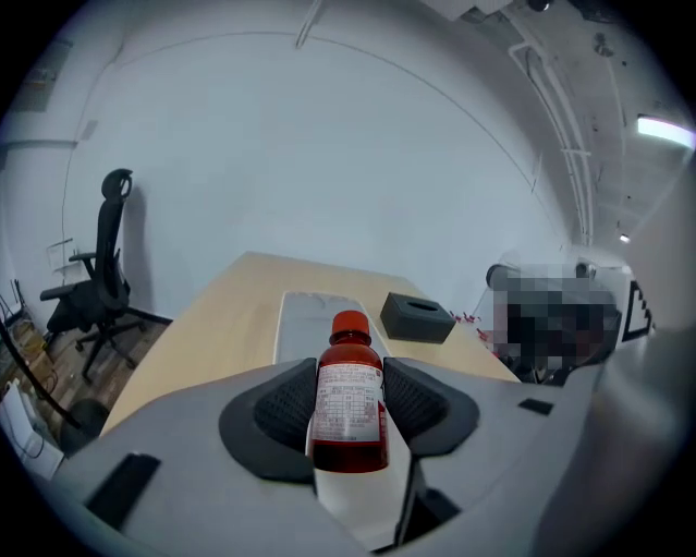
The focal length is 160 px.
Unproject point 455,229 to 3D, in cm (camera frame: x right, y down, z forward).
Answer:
(82.7, -37.8, 109.9)

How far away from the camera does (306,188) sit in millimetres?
800

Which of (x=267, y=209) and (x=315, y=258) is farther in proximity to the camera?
(x=315, y=258)

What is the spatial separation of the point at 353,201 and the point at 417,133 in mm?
611

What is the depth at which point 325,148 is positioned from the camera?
731mm

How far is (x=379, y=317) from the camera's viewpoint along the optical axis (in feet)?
1.780

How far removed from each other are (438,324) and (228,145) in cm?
123.2

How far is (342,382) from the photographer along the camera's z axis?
0.078 meters

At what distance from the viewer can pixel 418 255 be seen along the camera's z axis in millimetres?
1115

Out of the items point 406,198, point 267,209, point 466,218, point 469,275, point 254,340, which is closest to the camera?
point 254,340

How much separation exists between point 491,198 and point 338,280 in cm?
149.2

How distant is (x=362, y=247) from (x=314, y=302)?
69.1 centimetres

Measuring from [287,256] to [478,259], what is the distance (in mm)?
1620

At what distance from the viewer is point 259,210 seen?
793mm

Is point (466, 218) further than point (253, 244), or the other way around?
point (466, 218)

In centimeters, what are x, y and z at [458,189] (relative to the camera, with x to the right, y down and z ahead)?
(79.4, -64.9, 96.9)

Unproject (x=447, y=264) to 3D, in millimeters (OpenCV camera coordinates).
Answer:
(806, -116, 1213)

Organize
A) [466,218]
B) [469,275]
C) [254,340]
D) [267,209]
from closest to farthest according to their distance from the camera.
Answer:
[254,340], [267,209], [466,218], [469,275]

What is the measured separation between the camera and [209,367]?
21.9cm

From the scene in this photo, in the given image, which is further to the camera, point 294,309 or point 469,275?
point 469,275

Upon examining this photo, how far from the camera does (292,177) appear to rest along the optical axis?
0.760 m

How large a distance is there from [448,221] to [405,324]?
101.0cm

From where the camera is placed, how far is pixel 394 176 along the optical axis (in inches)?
33.85
